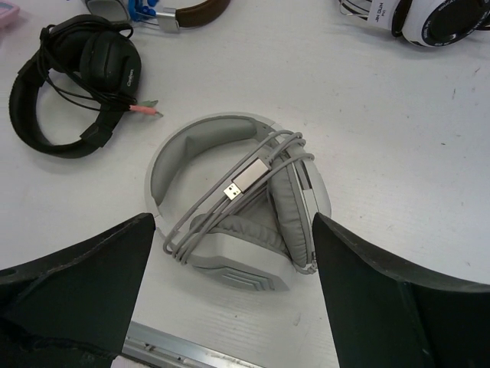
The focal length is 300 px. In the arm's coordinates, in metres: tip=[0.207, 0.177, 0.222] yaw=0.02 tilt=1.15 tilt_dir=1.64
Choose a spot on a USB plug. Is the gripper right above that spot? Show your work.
USB plug: at (246, 180)
Where the gripper would land: (253, 242)
Error right in the picture ≈ -0.005 m
Error up in the picture ≈ 0.053 m
Picture right, in the arm's axes = (cos(yaw), sin(yaw)) = (cos(0.02), sin(0.02)) = (1.000, 0.020)
Picture up, in the arm's axes = (-sin(yaw), cos(yaw)) = (-0.020, 1.000)
Move = error right · picture right + error up · picture up = -0.005 · (1.000, 0.020) + 0.053 · (-0.020, 1.000) = (-0.006, 0.053) m
Target = tip + move = (0.207, 0.177) + (-0.006, 0.053) = (0.201, 0.230) m
Distance to move = √((-0.006)² + 0.053²) = 0.053 m
Lined up (within 0.02 m)? 0.053 ≥ 0.02, so no
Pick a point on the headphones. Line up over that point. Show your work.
Headphones: at (230, 146)
Where the gripper would land: (253, 242)
Error right in the picture ≈ -0.036 m
Error up in the picture ≈ 0.126 m
Picture right, in the arm's axes = (cos(yaw), sin(yaw)) = (cos(0.02), sin(0.02)) = (1.000, 0.020)
Picture up, in the arm's axes = (-sin(yaw), cos(yaw)) = (-0.020, 1.000)
Move = error right · picture right + error up · picture up = -0.036 · (1.000, 0.020) + 0.126 · (-0.020, 1.000) = (-0.039, 0.125) m
Target = tip + move = (0.207, 0.177) + (-0.039, 0.125) = (0.168, 0.302) m
Distance to move = √((-0.039)² + 0.125²) = 0.131 m
Already lined up (within 0.02 m)? 0.131 ≥ 0.02, so no
